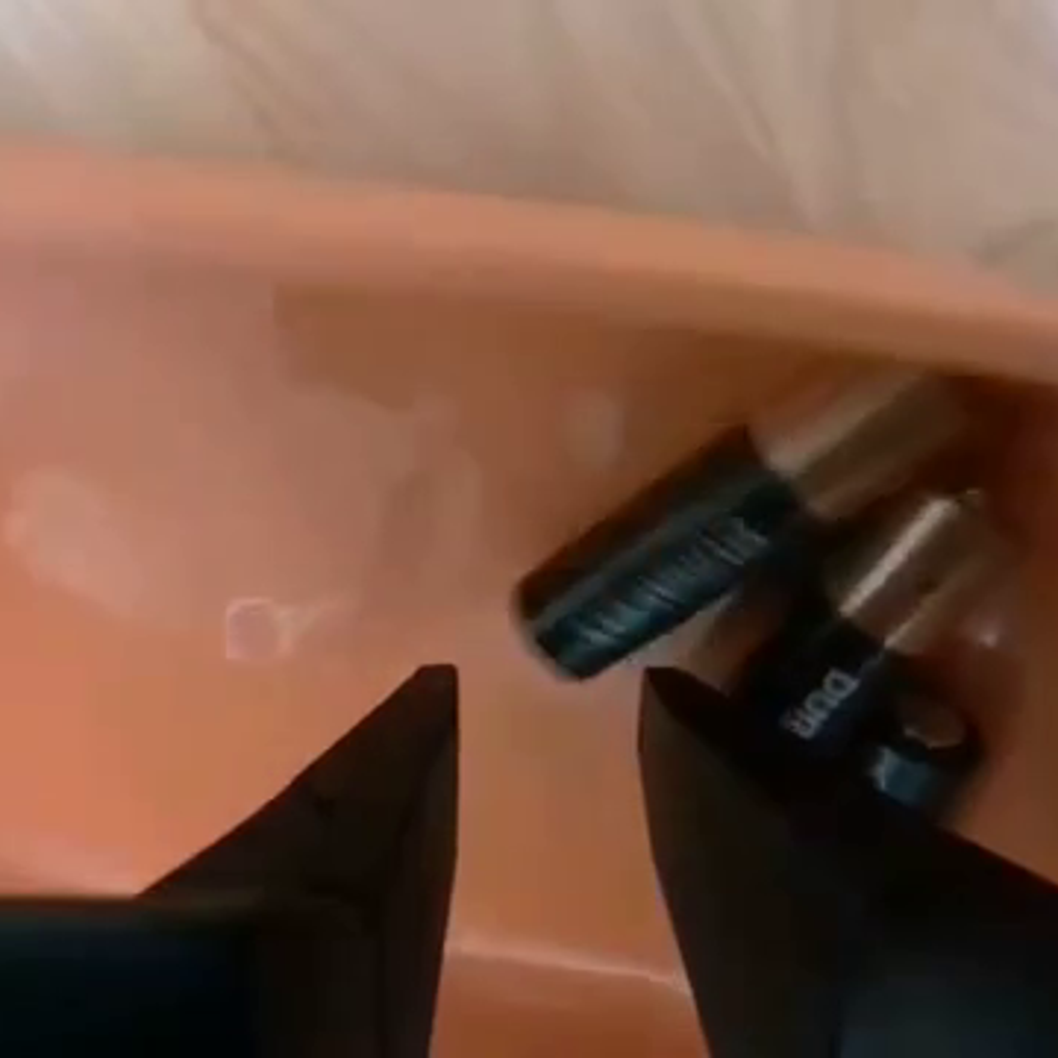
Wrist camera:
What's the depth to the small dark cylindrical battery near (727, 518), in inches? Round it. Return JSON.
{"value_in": 4}

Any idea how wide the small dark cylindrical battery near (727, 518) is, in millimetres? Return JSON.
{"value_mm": 15}

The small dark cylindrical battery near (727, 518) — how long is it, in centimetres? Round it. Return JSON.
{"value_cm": 5}

